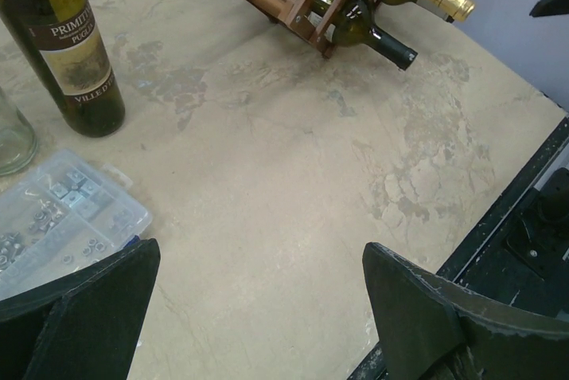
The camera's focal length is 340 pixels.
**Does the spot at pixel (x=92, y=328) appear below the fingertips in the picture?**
Yes.

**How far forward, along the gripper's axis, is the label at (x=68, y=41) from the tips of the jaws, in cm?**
The label at (x=68, y=41) is 23.0 cm ahead.

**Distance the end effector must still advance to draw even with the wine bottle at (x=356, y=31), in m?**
Roughly 0.418 m.

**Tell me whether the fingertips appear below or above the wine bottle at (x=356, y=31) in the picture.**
In the picture, the fingertips are below the wine bottle at (x=356, y=31).

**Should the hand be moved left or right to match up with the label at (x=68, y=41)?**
Easy: left.

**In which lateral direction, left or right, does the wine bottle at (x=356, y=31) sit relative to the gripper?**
Going by the photo, right.

